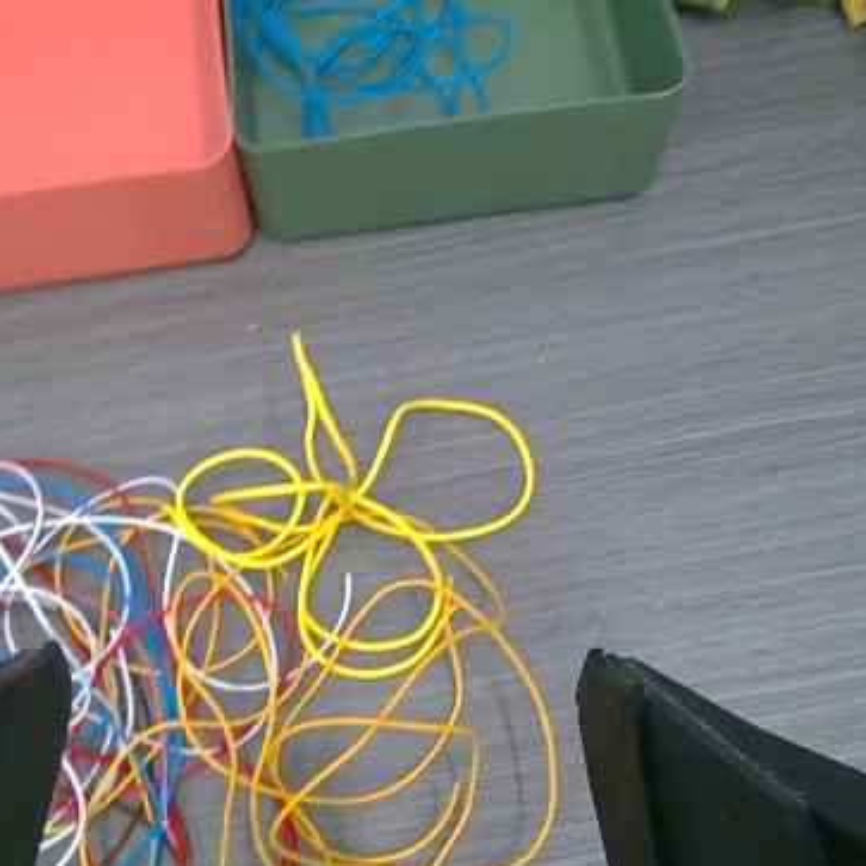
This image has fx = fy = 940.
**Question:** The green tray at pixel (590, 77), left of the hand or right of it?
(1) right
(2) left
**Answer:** (1) right

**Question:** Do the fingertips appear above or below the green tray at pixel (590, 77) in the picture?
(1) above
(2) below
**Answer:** (2) below

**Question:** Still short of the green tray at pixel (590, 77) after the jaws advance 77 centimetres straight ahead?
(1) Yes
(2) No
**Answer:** (2) No

